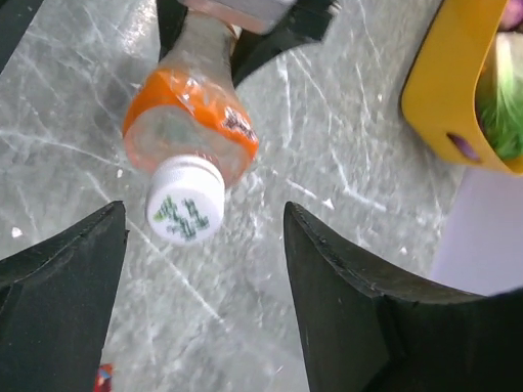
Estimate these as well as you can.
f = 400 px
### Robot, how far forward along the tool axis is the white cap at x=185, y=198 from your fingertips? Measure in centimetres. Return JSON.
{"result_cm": 0.5}

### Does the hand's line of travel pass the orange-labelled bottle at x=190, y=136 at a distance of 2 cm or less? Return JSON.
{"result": true}

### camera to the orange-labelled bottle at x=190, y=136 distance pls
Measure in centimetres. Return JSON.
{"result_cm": 18.3}

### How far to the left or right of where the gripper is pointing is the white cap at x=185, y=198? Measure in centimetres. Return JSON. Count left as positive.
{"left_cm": 0.7}

